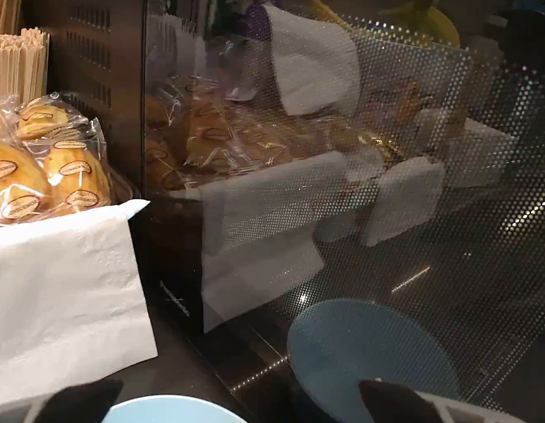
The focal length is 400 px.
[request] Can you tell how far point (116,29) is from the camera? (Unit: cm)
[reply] About 26 cm
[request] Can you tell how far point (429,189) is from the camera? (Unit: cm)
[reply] About 15 cm
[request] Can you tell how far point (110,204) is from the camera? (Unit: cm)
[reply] About 28 cm
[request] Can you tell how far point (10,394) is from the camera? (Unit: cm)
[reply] About 21 cm
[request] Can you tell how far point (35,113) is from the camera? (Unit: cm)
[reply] About 31 cm
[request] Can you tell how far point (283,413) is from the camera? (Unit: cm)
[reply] About 25 cm
